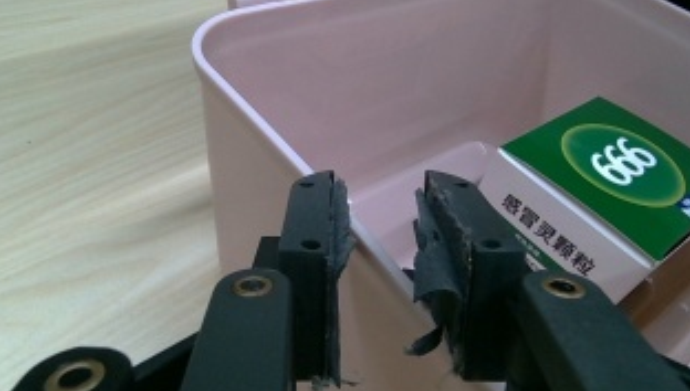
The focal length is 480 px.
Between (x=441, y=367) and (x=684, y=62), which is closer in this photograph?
(x=441, y=367)

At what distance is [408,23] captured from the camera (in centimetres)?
21.7

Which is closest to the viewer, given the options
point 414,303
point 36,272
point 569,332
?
point 569,332

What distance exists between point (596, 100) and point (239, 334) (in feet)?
0.792

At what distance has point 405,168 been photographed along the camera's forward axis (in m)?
0.294

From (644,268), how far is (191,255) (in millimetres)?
199

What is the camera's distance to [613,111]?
0.787 feet

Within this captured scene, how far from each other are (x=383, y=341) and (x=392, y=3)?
0.501ft

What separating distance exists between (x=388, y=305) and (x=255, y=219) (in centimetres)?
8.1

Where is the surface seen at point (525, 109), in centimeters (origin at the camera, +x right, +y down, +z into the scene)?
(11.2, -5.4, 29.9)

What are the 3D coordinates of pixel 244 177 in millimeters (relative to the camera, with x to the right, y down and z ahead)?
(-32, -6, 151)

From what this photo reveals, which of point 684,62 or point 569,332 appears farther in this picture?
point 684,62

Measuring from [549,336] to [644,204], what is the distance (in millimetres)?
163

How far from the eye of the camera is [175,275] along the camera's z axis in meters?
0.233

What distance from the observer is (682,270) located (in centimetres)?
20.2

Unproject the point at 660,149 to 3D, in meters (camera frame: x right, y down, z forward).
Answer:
(0.146, -0.021, 0.222)

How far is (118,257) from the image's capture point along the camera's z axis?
9.25 inches

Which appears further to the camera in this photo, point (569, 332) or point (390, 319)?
point (390, 319)

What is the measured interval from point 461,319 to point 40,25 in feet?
1.330

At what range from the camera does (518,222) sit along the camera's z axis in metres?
0.216

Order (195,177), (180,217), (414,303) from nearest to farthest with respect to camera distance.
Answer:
(414,303) < (180,217) < (195,177)

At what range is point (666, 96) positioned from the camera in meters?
0.237

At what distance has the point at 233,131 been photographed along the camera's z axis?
0.437 ft
